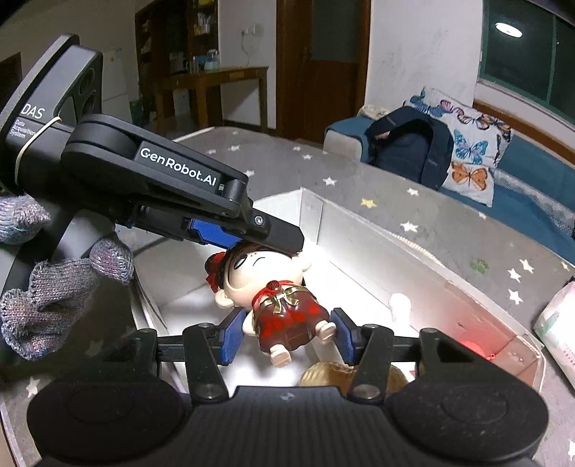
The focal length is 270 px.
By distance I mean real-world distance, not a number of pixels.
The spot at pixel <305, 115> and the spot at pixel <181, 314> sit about 2.3 m from each other.
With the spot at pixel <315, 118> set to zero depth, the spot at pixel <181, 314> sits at -1.9 m.
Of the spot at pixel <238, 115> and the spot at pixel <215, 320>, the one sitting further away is the spot at pixel <238, 115>.
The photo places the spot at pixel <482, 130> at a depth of 1.0 m.
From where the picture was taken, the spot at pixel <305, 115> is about 2.2 m away.
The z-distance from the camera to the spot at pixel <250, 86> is 2.2 m.
